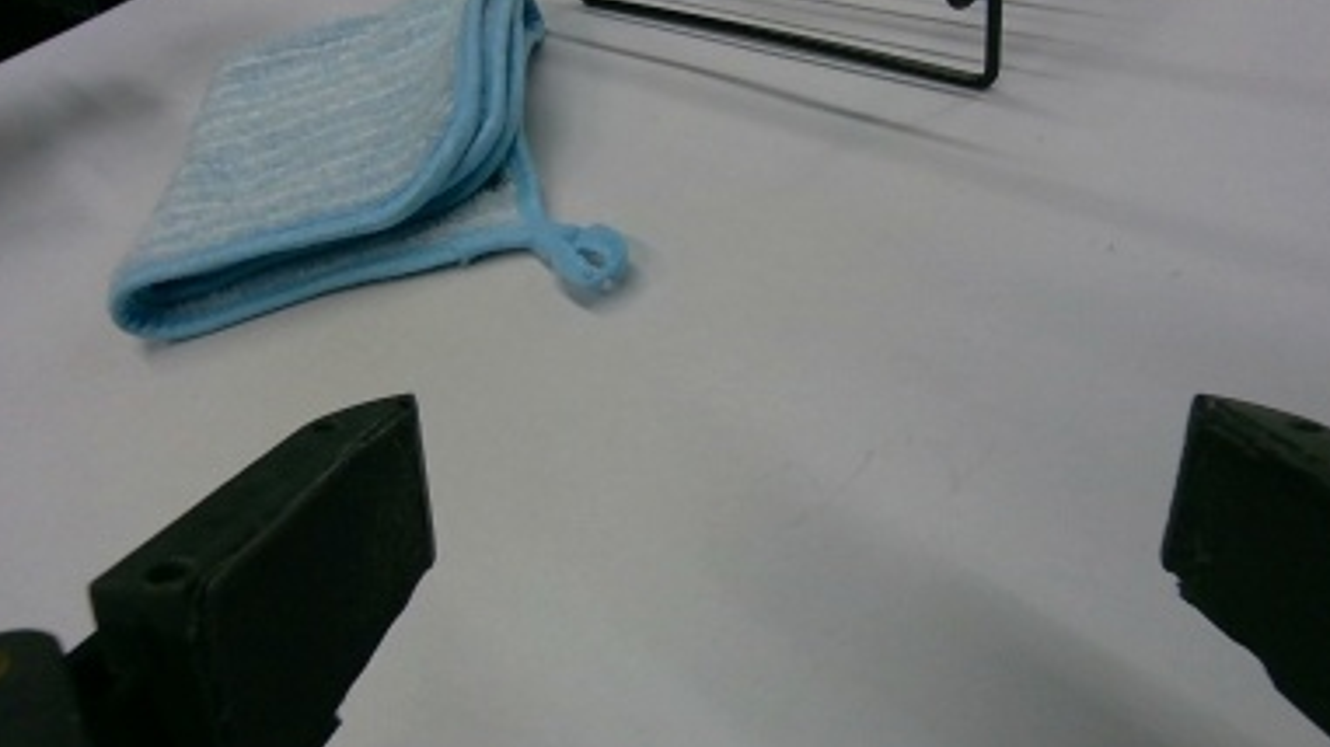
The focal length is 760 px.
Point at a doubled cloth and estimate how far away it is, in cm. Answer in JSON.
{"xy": [354, 183], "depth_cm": 23.8}
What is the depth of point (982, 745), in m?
0.122
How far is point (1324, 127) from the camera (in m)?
0.189
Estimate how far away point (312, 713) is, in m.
0.067
